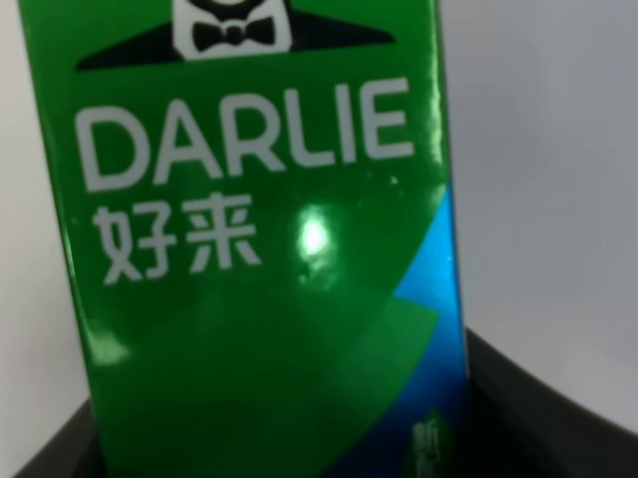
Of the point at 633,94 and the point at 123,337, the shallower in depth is the point at 123,337.
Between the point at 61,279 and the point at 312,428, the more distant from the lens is the point at 61,279.
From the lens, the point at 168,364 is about 84 mm away.
